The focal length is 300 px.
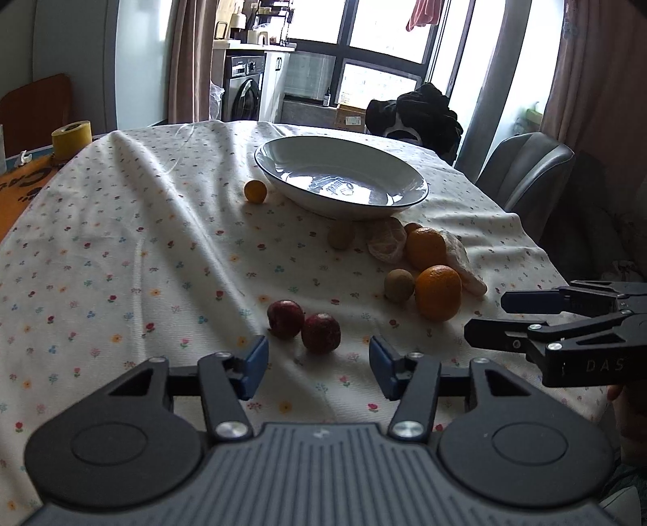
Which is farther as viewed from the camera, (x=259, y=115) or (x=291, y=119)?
(x=291, y=119)

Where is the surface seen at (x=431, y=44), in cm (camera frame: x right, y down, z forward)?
(101.9, -206.1, 203.4)

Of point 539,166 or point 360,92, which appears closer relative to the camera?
point 539,166

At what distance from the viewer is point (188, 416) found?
0.141 metres

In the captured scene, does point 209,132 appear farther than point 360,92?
No

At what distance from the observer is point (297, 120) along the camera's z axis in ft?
8.910

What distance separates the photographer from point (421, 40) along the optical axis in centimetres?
207.5

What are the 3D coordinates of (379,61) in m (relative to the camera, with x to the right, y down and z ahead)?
(0.566, -1.962, 2.295)

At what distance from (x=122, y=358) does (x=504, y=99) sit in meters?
1.545

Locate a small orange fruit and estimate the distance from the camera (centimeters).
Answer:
(255,191), 30.6 centimeters

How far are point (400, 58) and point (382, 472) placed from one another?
306.5 centimetres

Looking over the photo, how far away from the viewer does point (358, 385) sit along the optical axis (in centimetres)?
17.8

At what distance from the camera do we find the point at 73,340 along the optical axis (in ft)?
0.499

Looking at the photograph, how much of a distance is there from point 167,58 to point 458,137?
4.262 ft

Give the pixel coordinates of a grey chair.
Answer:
(526, 169)

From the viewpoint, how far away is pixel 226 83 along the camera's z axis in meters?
1.415

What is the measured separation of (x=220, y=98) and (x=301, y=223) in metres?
1.477

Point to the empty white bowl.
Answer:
(404, 202)

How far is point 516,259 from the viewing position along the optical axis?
332 millimetres

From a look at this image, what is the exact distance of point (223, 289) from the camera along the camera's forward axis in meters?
0.206
